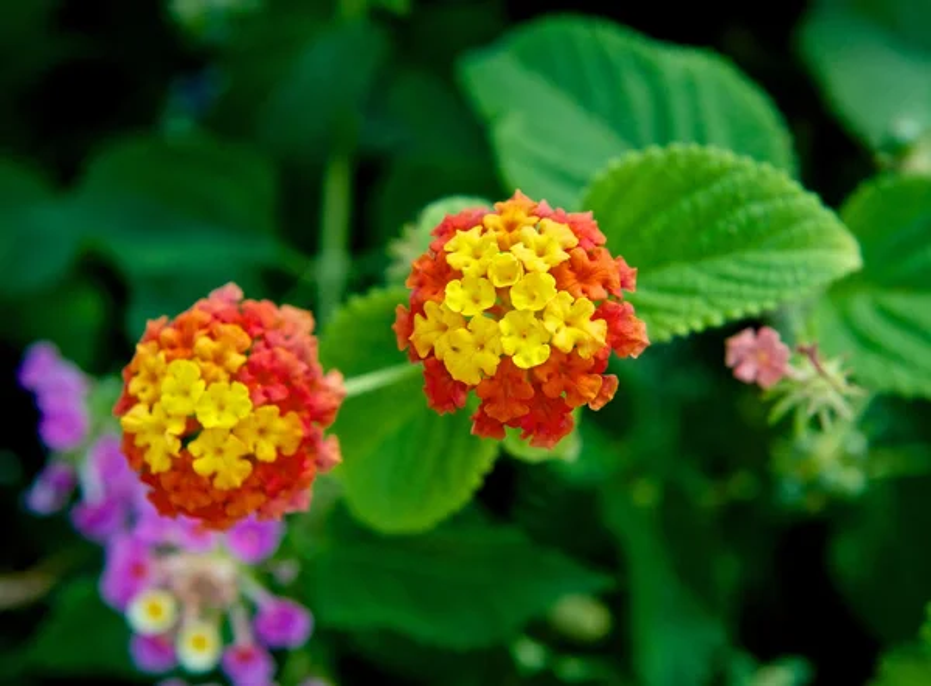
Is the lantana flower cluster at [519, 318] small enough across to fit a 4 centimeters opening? Yes.
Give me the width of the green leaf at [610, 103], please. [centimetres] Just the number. 2.9
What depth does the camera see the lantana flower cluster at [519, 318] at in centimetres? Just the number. 18.9
